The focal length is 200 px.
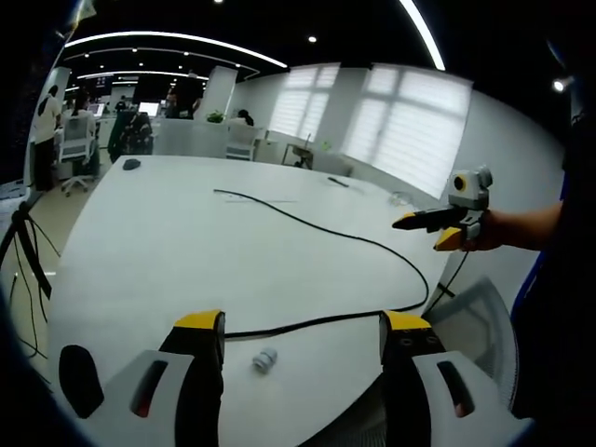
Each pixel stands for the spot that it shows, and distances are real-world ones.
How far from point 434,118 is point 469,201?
2.66 meters

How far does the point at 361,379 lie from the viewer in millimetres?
202

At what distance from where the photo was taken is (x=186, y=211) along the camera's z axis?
446mm

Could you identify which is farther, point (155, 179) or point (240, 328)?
point (155, 179)

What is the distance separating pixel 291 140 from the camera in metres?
4.02

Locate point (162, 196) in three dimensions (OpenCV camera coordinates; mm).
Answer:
(-403, -85, 465)

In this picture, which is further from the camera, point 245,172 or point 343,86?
point 343,86

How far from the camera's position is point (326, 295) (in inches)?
13.71

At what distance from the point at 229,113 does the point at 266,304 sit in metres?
7.35

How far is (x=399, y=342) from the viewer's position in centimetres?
7.1

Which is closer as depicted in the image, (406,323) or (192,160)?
(406,323)

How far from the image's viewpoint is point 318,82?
331.4 centimetres

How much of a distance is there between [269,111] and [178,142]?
448.0 centimetres

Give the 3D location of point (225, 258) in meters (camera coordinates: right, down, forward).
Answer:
(-0.143, 0.061, 0.352)

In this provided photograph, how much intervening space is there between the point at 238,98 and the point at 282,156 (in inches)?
165.55

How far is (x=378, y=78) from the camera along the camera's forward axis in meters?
2.39

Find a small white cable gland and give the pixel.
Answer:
[265, 358]

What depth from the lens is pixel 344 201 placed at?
1.00 metres
